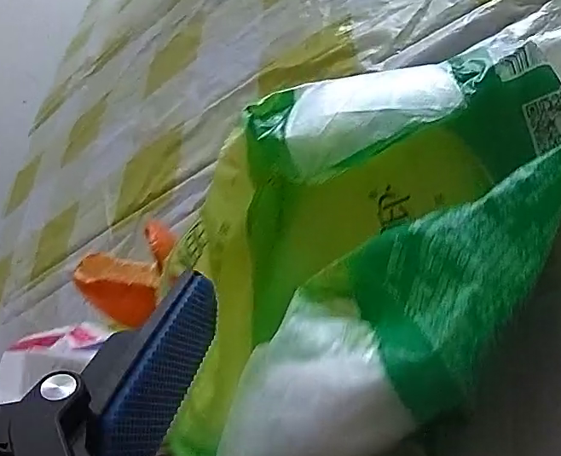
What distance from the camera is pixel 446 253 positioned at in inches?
4.05

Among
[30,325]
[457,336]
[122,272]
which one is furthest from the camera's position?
[30,325]

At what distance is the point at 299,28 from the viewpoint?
0.252 m

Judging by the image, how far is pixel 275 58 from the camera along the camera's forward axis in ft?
0.831

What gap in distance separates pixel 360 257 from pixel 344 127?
0.043 meters

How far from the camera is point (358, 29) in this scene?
219 mm

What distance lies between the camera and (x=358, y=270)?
11.7 centimetres

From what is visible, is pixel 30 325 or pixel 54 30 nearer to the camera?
pixel 30 325

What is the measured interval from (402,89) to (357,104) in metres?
0.014

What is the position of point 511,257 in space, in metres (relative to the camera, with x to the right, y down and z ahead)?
(0.046, 0.007, 0.100)

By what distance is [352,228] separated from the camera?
138 millimetres

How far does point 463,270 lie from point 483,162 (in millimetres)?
36

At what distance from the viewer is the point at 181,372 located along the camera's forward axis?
4.25 inches

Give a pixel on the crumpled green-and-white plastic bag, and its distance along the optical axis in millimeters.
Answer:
(396, 263), 110 millimeters

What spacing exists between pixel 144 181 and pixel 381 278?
0.204 meters

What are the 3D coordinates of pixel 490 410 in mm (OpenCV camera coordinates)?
(49, 47, 116)

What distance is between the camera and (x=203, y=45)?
32.2cm

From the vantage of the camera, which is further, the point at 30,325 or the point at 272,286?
the point at 30,325
